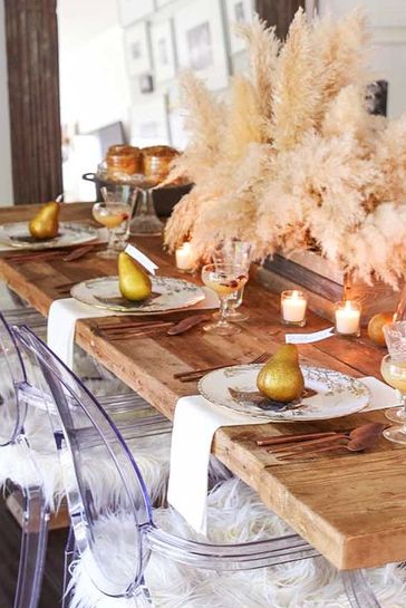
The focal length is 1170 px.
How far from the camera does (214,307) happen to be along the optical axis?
8.80 feet

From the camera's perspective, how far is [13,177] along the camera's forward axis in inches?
186

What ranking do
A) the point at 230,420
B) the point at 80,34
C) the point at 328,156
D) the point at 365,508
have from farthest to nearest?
the point at 80,34 → the point at 328,156 → the point at 230,420 → the point at 365,508

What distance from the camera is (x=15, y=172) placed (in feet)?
15.5

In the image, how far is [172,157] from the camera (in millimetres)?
3542

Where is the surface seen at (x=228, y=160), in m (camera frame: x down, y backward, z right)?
(-0.34, -2.77, 0.06)

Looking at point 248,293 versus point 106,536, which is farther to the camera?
point 248,293

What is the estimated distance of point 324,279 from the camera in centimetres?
268

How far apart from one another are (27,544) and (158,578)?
0.57 meters

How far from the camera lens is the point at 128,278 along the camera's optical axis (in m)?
2.60

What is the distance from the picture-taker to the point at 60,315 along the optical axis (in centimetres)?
263

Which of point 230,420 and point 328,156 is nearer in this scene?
point 230,420

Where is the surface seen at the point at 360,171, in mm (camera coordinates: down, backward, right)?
(-283, -2496, 337)

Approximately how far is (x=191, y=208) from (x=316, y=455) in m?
1.14

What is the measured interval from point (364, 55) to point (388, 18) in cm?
288

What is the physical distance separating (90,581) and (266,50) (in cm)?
133

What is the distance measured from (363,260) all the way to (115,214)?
86 centimetres

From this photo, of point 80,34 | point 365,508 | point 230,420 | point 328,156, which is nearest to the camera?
point 365,508

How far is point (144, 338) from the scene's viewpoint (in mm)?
2453

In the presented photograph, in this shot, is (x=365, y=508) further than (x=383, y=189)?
No

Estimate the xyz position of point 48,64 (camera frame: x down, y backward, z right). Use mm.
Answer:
(-964, -4652, -621)

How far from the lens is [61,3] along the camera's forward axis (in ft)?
15.3

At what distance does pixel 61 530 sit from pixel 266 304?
0.97 m
